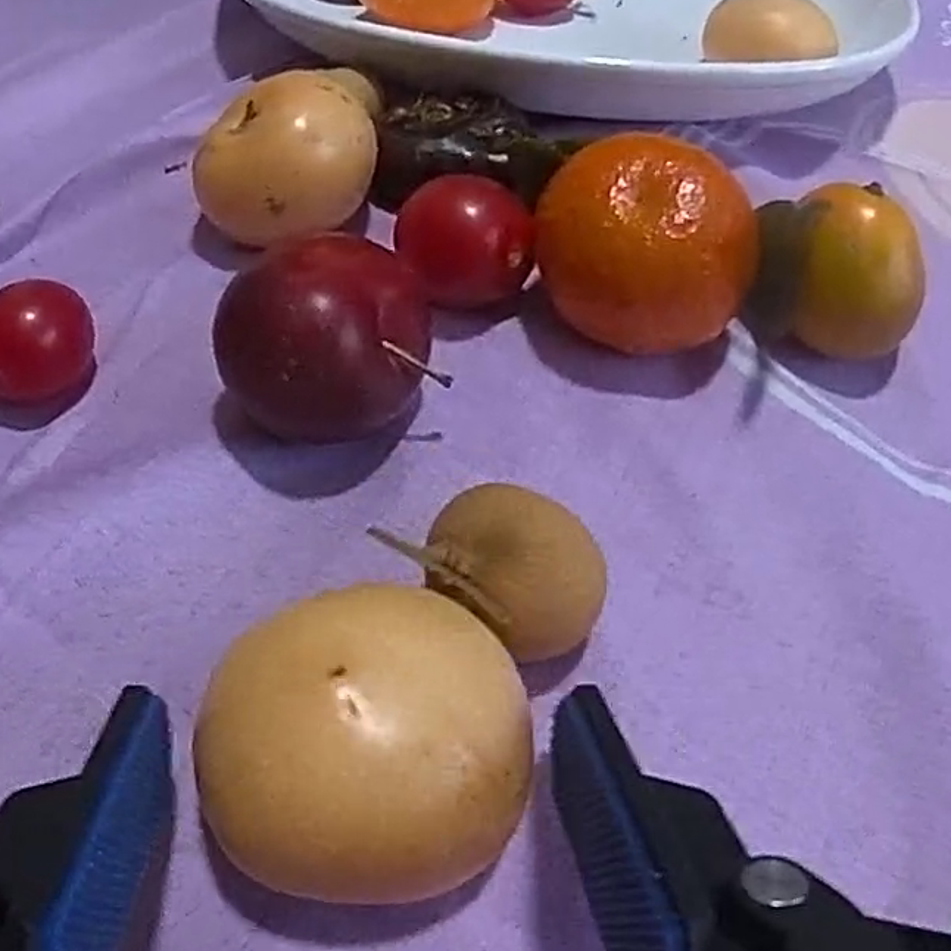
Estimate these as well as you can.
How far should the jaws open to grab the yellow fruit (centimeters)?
4.4

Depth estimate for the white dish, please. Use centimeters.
20.3

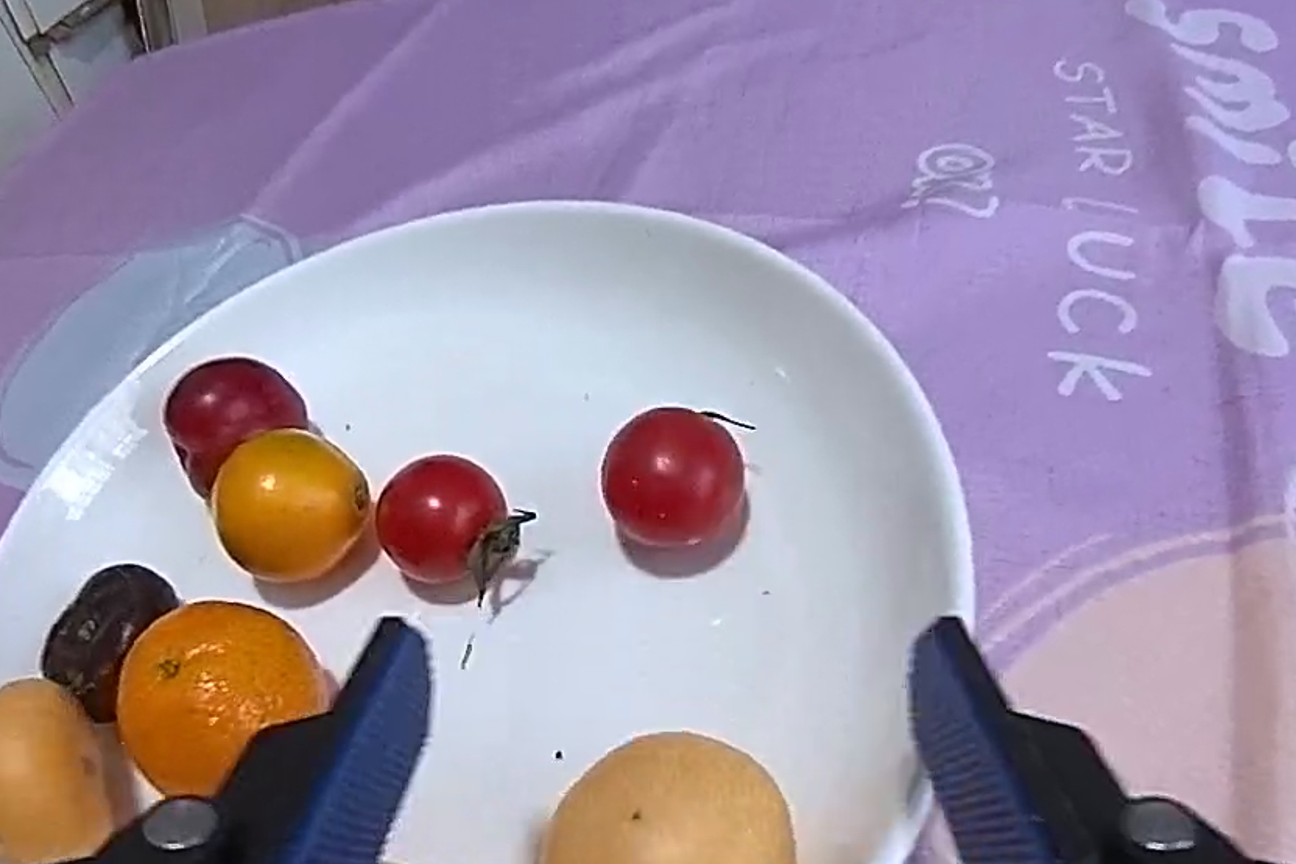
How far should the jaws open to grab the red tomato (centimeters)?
3.1

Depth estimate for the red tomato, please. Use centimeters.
19.9

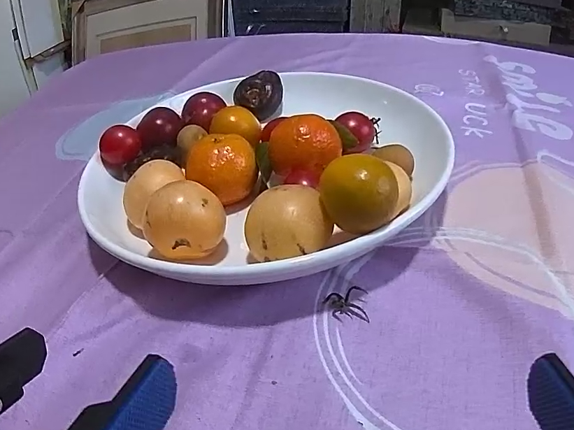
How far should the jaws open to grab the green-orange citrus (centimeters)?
3.6

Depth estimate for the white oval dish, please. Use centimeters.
31.4

